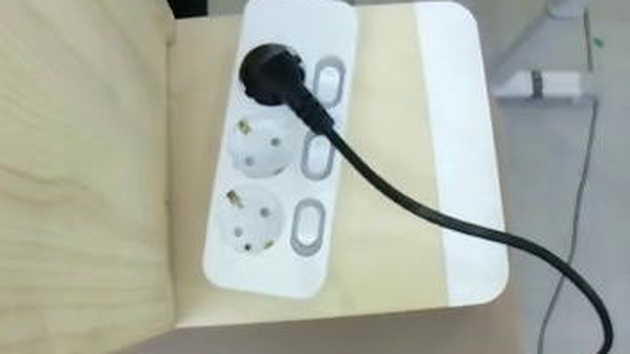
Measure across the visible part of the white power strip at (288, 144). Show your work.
Real size ≈ 6.4 cm
Endpoints: (222, 135), (331, 150)
Size in pixels = √((331 - 222)² + (150 - 135)²) = 110 px
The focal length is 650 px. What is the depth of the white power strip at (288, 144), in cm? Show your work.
Depth = focal length · real size / size in pixels = 650 · 6.4 / 110 = 37.8 cm
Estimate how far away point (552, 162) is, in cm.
137.3
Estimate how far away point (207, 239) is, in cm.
37.2
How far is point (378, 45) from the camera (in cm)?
41.0
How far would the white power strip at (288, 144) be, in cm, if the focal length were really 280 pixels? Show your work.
Depth = focal length · real size / size in pixels = 280 · 6.4 / 110 = 16.3 cm
